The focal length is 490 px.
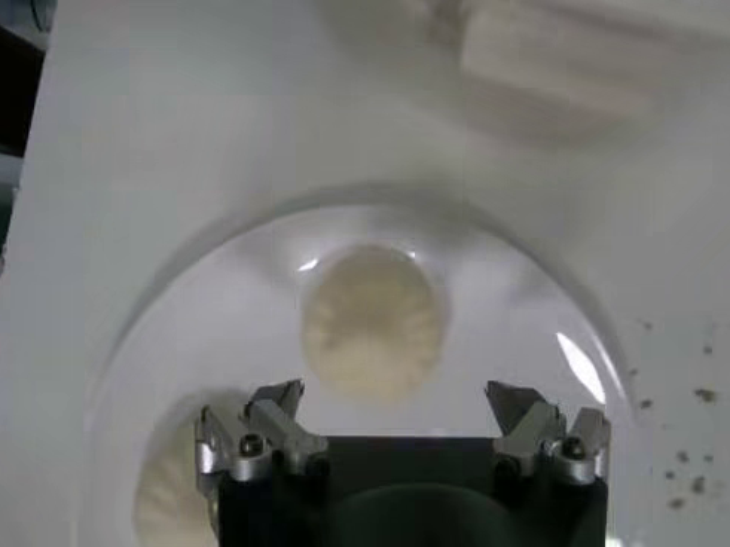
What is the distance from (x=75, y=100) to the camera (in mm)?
311

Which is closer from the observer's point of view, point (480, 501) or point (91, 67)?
point (480, 501)

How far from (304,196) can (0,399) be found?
214mm

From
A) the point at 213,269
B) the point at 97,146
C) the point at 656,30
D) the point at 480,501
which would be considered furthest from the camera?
the point at 656,30

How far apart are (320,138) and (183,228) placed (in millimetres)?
102

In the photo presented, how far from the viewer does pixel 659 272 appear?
0.321 meters

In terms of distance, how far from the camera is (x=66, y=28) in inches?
12.42

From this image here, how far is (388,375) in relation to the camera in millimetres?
297

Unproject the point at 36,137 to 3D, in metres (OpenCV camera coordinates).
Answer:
(-0.203, -0.084, 0.307)

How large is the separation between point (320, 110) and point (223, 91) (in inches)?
2.46

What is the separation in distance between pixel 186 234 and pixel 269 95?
0.337 feet

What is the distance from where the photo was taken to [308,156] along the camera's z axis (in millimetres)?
315

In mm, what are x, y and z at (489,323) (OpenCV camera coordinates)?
(76, 30, 299)

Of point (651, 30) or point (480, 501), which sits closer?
point (480, 501)

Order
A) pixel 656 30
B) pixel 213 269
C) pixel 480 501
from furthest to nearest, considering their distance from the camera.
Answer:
pixel 656 30, pixel 213 269, pixel 480 501

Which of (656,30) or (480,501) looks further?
(656,30)

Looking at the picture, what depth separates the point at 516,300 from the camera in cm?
29.7

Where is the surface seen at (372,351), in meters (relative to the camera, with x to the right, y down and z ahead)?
(0.005, 0.047, 0.297)

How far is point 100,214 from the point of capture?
303 millimetres

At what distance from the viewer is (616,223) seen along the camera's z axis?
32.3 cm

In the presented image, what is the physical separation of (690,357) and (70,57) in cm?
44.2

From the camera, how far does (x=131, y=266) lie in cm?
30.1

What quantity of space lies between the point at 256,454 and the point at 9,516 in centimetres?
23.5
